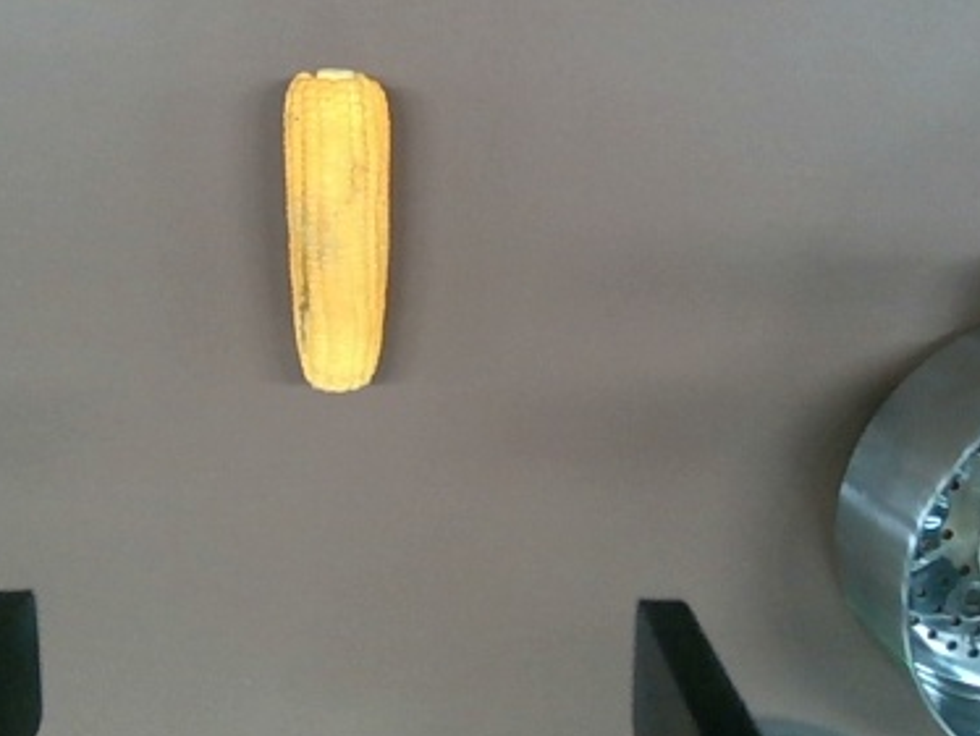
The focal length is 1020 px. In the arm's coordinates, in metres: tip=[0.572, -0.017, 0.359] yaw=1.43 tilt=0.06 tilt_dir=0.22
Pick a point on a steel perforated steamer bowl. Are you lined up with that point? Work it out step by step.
Steel perforated steamer bowl: pixel (889, 540)
Where the gripper would land: (369, 265)
Offset right in the picture ~ 0.253 m
Offset up in the picture ~ -0.139 m
Picture right, in the arm's axes = (cos(yaw), sin(yaw)) = (cos(1.43), sin(1.43)) = (0.140, 0.990)
Picture up, in the arm's axes = (-sin(yaw), cos(yaw)) = (-0.990, 0.140)
Move = offset right * picture right + offset up * picture up = 0.253 * (0.140, 0.990) + (-0.139) * (-0.990, 0.140) = (0.173, 0.231) m
New position = tip + move = (0.572, -0.017) + (0.173, 0.231) = (0.745, 0.214) m
Length of the move = sqrt(0.173**2 + 0.231**2) = 0.289 m
Lined up (within 0.02 m)? 0.289 >= 0.02, so no
